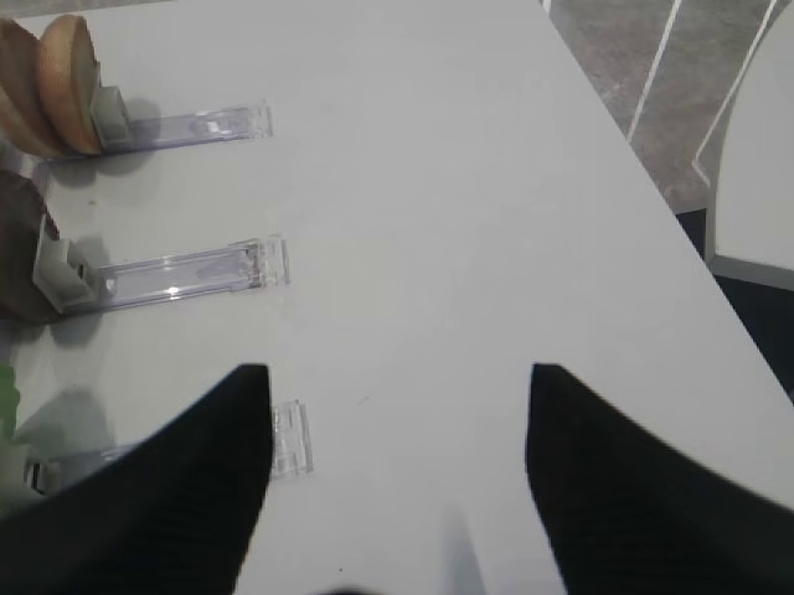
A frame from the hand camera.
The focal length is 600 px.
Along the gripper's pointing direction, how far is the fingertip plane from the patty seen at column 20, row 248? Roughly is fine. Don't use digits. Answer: Twenty-two centimetres.
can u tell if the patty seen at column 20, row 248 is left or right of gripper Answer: Left.
